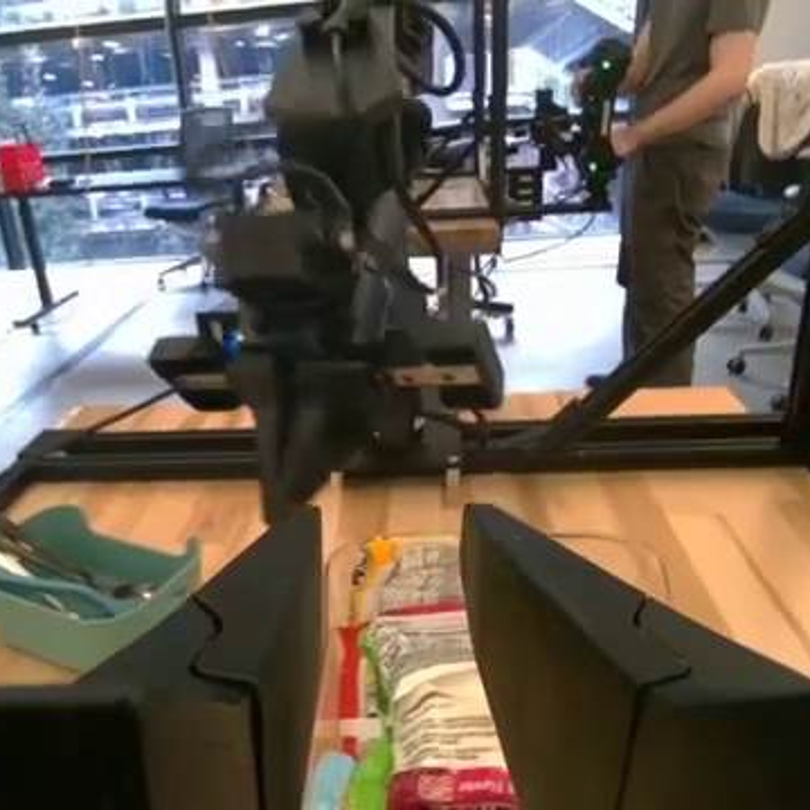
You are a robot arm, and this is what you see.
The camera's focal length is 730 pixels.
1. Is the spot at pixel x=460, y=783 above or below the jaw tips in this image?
The spot at pixel x=460, y=783 appears below the jaw tips in the image.
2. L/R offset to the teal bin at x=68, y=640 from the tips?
Around 174 millimeters to the left.
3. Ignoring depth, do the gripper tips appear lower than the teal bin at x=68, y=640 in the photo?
No.
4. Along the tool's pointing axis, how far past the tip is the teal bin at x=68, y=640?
Approx. 273 millimeters.
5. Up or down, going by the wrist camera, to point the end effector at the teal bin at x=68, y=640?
Head down to aim at the teal bin at x=68, y=640.
